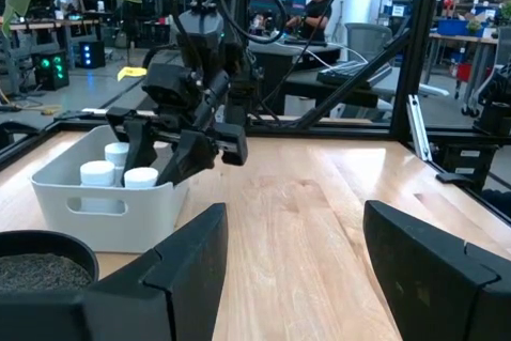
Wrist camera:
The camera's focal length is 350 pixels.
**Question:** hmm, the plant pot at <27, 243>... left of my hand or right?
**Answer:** Left.

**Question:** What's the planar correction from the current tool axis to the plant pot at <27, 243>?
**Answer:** Left by 0.181 m, down by 0.091 m.

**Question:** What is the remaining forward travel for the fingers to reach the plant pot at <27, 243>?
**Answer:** 0.114 m.

